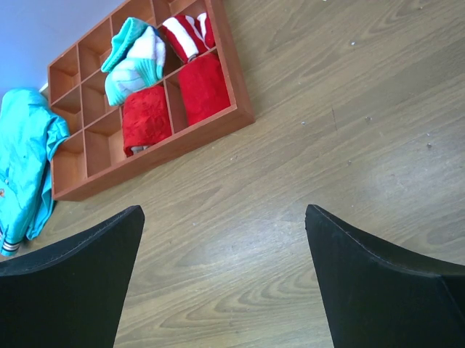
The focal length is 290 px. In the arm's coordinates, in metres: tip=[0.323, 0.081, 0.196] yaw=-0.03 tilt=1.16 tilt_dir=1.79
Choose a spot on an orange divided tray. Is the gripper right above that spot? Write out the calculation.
Orange divided tray: pixel (91, 163)
Where the gripper would land: (313, 225)
Gap right in the image ~ -0.315 m
Gap up in the image ~ 0.102 m
Image right, in the arm's axes = (cos(yaw), sin(yaw)) = (cos(-0.03), sin(-0.03)) = (1.000, -0.030)
Image up, in the arm's axes = (-sin(yaw), cos(yaw)) = (0.030, 1.000)
Move = gap right * image right + gap up * image up = -0.315 * (1.000, -0.030) + 0.102 * (0.030, 1.000) = (-0.312, 0.111) m
Target = tip + move = (0.323, 0.081) + (-0.312, 0.111) = (0.011, 0.192) m
Distance to move = sqrt((-0.312)**2 + 0.111**2) = 0.331 m
Lined up (within 0.02 m)? 0.331 >= 0.02, so no
